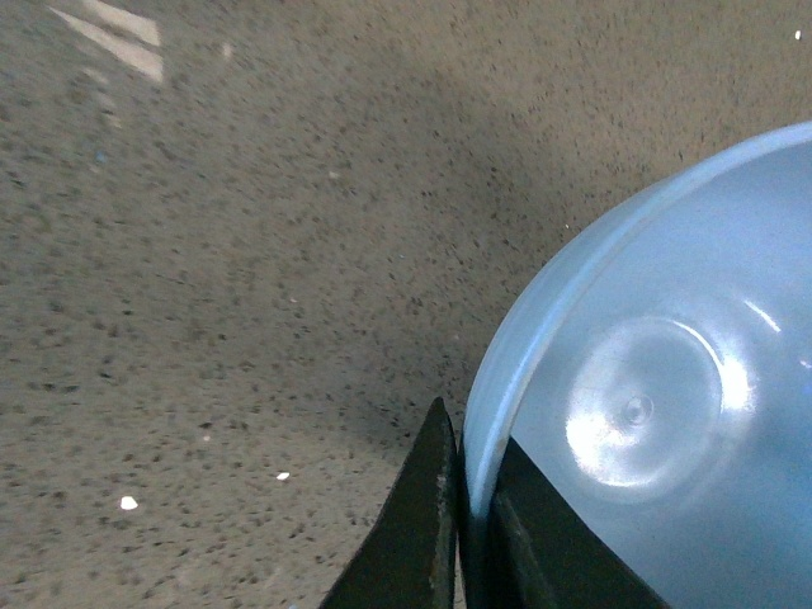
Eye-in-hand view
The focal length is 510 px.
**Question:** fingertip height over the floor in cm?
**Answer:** About 8.0 cm

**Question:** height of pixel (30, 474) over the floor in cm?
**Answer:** About 0.0 cm

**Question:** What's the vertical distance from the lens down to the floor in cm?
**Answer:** About 17.4 cm

